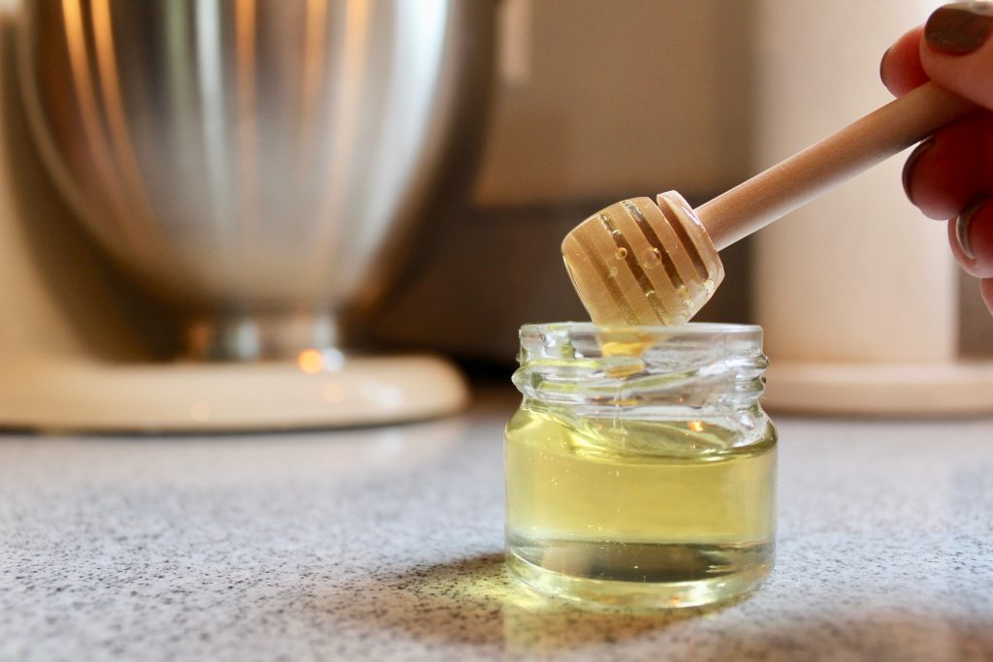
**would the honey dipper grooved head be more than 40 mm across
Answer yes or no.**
no

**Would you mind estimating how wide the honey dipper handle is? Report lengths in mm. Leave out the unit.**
8

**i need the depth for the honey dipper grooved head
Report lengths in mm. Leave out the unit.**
238

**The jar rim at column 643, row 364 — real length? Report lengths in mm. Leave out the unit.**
42

